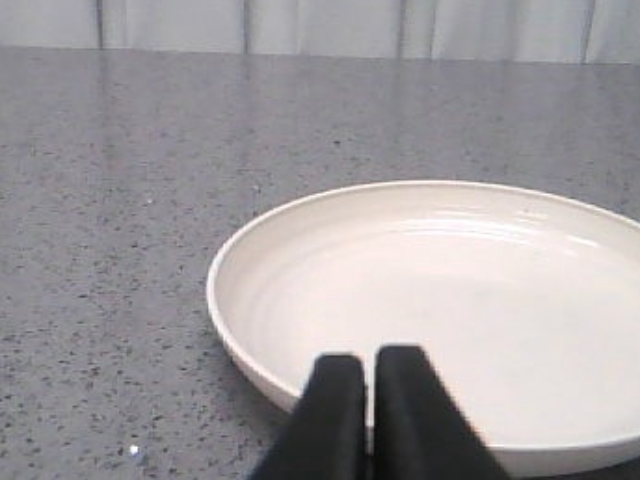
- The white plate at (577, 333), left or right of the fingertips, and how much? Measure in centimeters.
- right by 8.5 centimeters
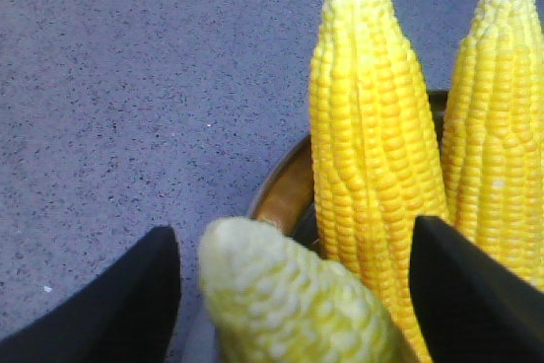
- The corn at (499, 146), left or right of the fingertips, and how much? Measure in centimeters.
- right by 8.4 centimeters
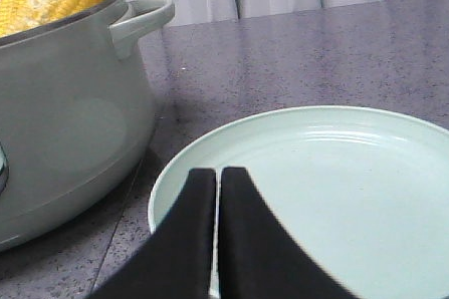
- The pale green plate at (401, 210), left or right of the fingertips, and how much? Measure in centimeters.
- right by 10.7 centimeters
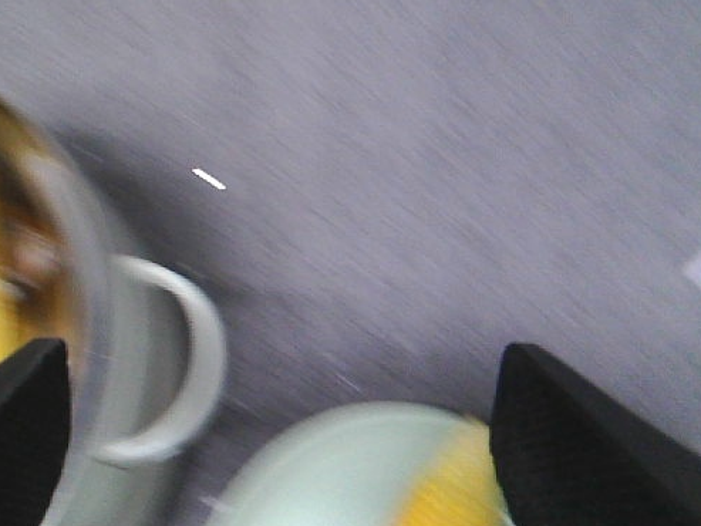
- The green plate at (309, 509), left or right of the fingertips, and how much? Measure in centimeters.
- right by 1.1 centimeters
